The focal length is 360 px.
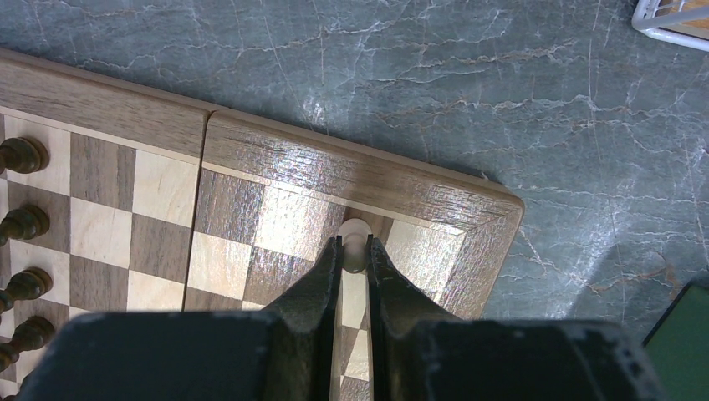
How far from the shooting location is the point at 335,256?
0.117 metres

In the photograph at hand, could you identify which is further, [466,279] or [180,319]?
[466,279]

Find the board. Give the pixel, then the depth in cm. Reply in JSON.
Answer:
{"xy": [334, 167], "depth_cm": 15.6}

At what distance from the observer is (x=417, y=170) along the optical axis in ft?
0.515

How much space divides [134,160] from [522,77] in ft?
0.590

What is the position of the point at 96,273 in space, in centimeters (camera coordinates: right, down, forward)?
(-13.1, 3.6, 17.8)

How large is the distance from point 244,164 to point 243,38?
6.0cm

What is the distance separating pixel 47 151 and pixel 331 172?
0.129m

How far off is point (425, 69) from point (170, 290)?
164 mm

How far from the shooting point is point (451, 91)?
0.168m

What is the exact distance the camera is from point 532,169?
17.7cm

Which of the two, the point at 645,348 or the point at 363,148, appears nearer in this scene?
the point at 363,148

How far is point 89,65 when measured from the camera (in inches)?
6.81

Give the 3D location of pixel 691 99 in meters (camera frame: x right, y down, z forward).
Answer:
(0.152, -0.047, 0.164)

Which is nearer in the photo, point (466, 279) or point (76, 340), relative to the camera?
point (76, 340)

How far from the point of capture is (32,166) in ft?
0.513

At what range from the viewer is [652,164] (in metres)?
0.174

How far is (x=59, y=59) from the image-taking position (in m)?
0.173
